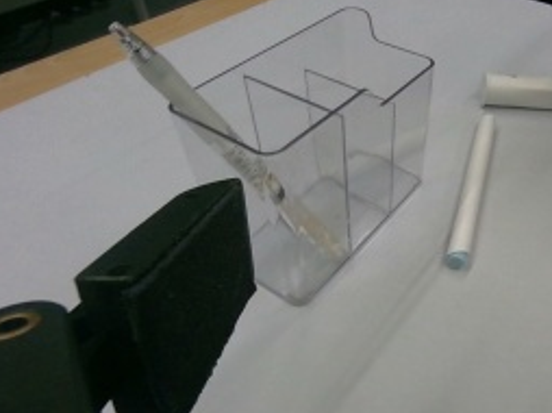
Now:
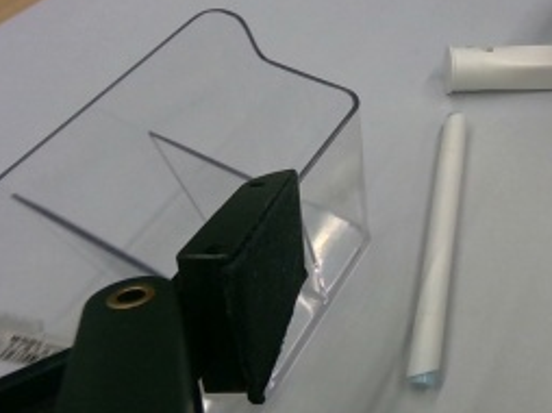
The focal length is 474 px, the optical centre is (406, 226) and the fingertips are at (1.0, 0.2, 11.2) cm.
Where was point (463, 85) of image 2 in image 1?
[493, 101]
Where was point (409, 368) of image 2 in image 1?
[449, 249]
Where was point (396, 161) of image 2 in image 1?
[443, 142]
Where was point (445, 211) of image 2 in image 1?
[478, 167]
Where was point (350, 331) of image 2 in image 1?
[407, 233]
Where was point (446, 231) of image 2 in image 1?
[478, 178]
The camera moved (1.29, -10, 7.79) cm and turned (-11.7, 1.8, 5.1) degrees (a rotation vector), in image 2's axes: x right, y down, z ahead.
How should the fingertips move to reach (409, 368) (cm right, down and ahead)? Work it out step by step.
Same point in image 1: (449, 249)
Lens distortion: small
Corrected for the turn = (449, 249) rotated by (11.7, -1.8, -5.1) degrees = (432, 148)
Parallax in y = 148 - 368 = -220 px
Pixels from centre = 148 - 226 = -78 px
Depth = (focal length × move down - pixels from centre × move ahead) / parallax = (474 × (-10) - (-78) × 7.79) / (-220) = (-4740 - (-607.62)) / (-220) = -4132.38 / (-220) = 18.8 cm
Right of the camera = (x - centre x) × depth / focal length = (409 - 406) × 18.8 / 474 = 0.1 cm
Down from the camera = (y - centre y) × depth / focal length = (368 - 226) × 18.8 / 474 = 5.6 cm
From the fingertips = (right, down, depth) - fingertips = (0.1, 5.6, 18.8) - (1.0, 0.2, 11.2) = (-0.9, 5.4, 7.6) cm
If I closed now, would that point be between the fingertips? no
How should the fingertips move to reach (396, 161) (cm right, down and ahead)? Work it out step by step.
Same point in image 1: (443, 142)
Lens distortion: small
Corrected for the turn = (443, 142) rotated by (11.7, -1.8, -5.1) degrees = (417, 35)
Parallax in y = 35 - 161 = -126 px
Pixels from centre = 35 - 226 = -191 px
Depth = (focal length × move down - pixels from centre × move ahead) / parallax = (474 × (-10) - (-191) × 7.79) / (-126) = (-4740 - (-1487.89)) / (-126) = -3252.11 / (-126) = 25.8 cm
Right of the camera = (x - centre x) × depth / focal length = (396 - 406) × 25.8 / 474 = -0.5 cm
Down from the camera = (y - centre y) × depth / focal length = (161 - 226) × 25.8 / 474 = -3.5 cm
From the fingertips = (right, down, depth) - fingertips = (-0.5, -3.5, 25.8) - (1.0, 0.2, 11.2) = (-1.5, -3.7, 14.6) cm
If I closed now, would that point be between the fingertips? no
